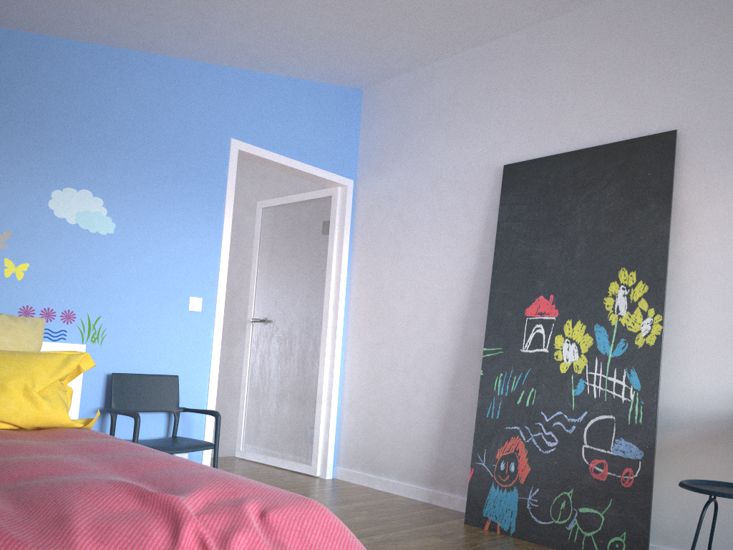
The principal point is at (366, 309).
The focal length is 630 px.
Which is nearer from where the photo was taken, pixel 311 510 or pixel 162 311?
pixel 311 510

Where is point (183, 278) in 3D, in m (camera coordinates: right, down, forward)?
(-1.05, -0.18, 3.66)

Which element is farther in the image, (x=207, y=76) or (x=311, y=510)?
(x=207, y=76)

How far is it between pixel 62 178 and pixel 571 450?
285 cm

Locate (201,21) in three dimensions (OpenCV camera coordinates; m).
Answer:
(-0.82, -1.44, 3.17)

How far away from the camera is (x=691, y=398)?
112 inches

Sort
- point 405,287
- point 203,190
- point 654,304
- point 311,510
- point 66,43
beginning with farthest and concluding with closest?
point 405,287 > point 203,190 > point 66,43 > point 654,304 > point 311,510

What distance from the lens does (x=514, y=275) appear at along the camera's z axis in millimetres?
3472

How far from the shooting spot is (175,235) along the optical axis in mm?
3622

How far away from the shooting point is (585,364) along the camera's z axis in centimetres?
307

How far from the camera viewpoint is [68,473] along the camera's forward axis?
1.68m

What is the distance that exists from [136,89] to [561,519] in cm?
314

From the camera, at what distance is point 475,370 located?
3.70 m

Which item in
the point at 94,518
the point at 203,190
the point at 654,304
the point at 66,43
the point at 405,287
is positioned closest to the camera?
the point at 94,518

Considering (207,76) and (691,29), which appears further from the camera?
(207,76)

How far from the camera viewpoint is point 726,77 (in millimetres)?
2897

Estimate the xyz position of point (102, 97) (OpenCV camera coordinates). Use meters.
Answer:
(-1.39, -1.12, 3.34)

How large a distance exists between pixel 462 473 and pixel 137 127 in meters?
2.68

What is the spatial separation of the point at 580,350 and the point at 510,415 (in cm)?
51

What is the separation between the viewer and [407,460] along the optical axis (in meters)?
3.99

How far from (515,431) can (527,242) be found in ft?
3.34

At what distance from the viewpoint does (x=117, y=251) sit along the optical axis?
11.1 ft

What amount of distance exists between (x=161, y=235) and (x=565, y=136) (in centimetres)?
230
